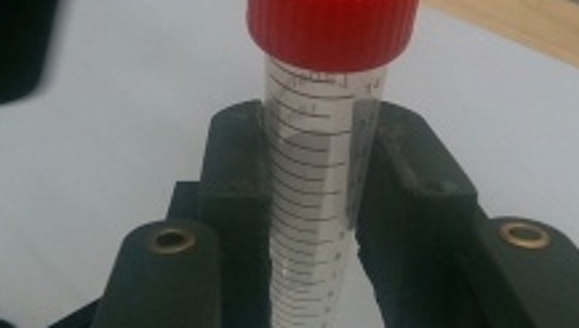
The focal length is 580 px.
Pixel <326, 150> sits 8.0 centimeters from the camera.
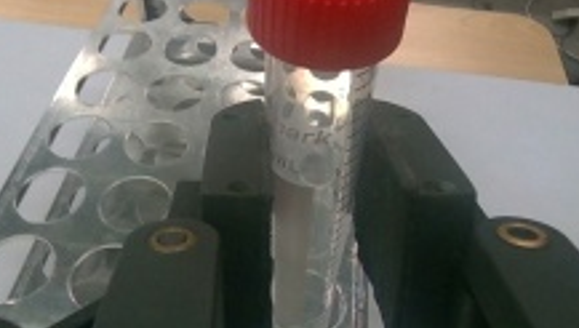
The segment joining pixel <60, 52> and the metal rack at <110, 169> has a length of 18.1 centimeters.
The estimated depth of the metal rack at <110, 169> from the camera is 16.4 centimeters.
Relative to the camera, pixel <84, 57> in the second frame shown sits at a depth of 19.9 centimeters.
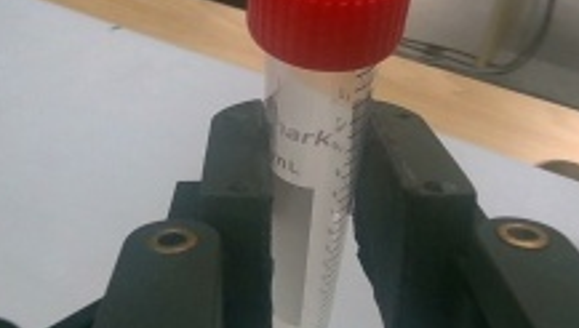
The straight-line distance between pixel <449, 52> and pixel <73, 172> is 151.4 centimeters.
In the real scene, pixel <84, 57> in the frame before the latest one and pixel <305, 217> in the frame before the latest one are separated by 13.7 centimeters, point to point.
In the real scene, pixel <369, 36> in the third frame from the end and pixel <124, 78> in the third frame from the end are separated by 26.8 centimeters, point to point.
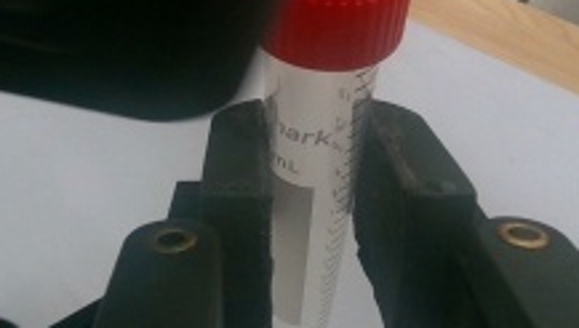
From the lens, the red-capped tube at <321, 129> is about 8.1 centimeters away.
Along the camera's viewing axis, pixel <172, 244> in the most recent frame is 7.2 centimeters out.
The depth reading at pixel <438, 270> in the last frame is 8.0 centimeters.
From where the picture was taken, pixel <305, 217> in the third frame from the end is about 9.3 centimeters away.
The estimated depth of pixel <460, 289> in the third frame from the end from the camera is 8.0 centimeters.
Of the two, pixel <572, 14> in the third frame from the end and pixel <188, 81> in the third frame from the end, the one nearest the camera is pixel <188, 81> in the third frame from the end.
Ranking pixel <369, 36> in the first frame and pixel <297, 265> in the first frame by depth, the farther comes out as pixel <297, 265> in the first frame.
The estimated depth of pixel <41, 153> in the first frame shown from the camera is 27.2 centimeters.
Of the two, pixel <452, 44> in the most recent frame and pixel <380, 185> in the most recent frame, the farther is pixel <452, 44> in the most recent frame.
